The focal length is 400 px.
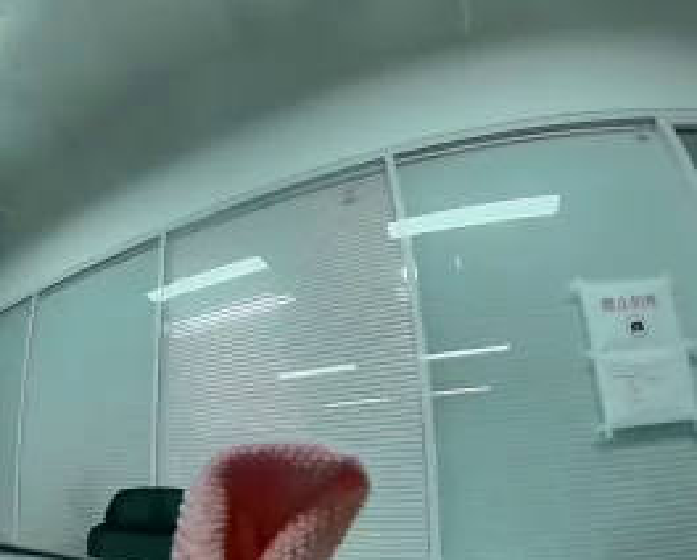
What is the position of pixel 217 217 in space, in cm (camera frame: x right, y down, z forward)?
(-56.4, -29.4, 176.5)

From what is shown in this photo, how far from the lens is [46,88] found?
2.155 metres

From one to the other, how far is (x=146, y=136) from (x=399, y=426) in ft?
6.972

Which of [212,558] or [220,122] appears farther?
[220,122]

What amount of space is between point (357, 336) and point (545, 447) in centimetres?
67.6

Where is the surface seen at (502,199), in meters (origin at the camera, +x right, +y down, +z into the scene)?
(0.535, -0.291, 1.457)

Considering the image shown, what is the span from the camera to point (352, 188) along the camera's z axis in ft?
5.342

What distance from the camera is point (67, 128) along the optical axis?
7.914 feet

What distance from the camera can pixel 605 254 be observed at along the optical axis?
1282mm

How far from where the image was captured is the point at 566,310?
123.7 cm

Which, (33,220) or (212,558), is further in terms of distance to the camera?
(33,220)

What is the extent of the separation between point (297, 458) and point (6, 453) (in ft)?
8.412

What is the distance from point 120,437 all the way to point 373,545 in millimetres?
1154

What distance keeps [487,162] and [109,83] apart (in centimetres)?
227.8

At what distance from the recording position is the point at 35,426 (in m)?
1.586

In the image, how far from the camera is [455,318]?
51.58 inches

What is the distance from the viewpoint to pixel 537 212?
1.405 metres

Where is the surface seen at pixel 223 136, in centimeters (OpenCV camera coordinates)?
(-59.1, -74.2, 198.9)

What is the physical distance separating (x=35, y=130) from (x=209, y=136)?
1.475 m

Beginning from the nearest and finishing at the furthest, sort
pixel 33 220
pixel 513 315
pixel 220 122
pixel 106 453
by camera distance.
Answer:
pixel 513 315
pixel 106 453
pixel 220 122
pixel 33 220

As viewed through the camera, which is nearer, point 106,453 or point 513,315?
point 513,315

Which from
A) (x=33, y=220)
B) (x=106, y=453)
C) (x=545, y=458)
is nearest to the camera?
(x=545, y=458)

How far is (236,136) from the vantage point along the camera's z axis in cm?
195.8
